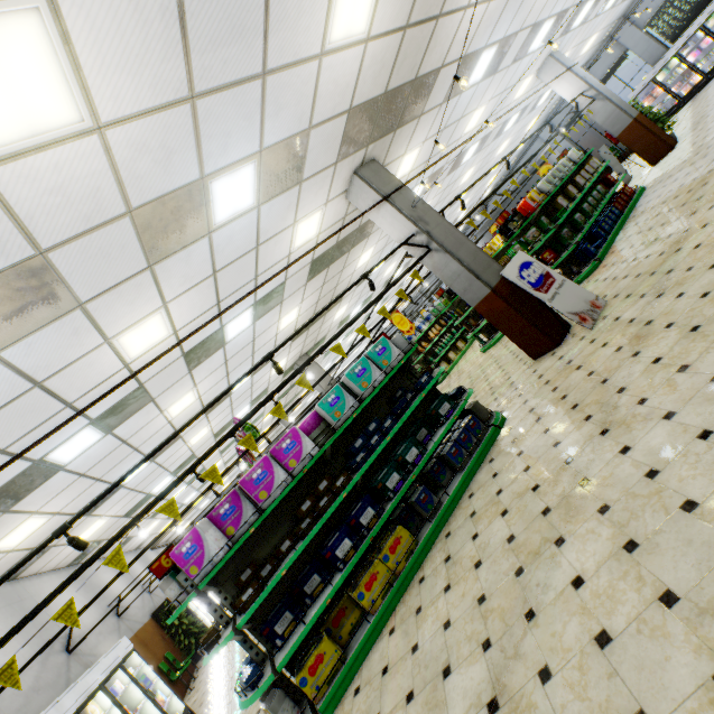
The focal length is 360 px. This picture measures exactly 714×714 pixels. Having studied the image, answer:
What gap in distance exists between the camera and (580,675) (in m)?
2.07

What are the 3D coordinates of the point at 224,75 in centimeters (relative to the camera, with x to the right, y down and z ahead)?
(-126, -267, 340)

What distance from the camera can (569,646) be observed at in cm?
225

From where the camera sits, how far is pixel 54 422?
5.14 m

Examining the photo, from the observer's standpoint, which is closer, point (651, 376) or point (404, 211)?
point (651, 376)

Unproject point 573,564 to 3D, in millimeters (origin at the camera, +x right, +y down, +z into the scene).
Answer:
(1614, 1548, 2683)

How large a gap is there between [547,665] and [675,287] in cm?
462

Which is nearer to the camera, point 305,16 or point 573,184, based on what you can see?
point 305,16

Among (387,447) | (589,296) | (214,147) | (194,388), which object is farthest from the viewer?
(194,388)

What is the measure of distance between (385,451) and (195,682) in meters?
10.5

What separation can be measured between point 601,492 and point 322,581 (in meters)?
3.31

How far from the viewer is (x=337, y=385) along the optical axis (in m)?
5.56

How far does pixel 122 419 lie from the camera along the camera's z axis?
6.72 m

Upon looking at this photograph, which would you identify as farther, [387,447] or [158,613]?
[158,613]

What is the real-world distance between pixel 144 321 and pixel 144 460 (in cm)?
204

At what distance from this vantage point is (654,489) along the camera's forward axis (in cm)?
260

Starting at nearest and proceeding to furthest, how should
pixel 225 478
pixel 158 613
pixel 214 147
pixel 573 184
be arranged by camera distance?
pixel 214 147
pixel 573 184
pixel 158 613
pixel 225 478

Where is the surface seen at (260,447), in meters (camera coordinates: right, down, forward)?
(-7.27, 6.84, 27.01)

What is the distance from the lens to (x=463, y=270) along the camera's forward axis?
668cm

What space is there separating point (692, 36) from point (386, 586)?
24444mm

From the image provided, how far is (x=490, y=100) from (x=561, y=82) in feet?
12.5

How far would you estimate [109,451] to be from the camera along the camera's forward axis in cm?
722

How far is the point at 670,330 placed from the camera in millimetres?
3936
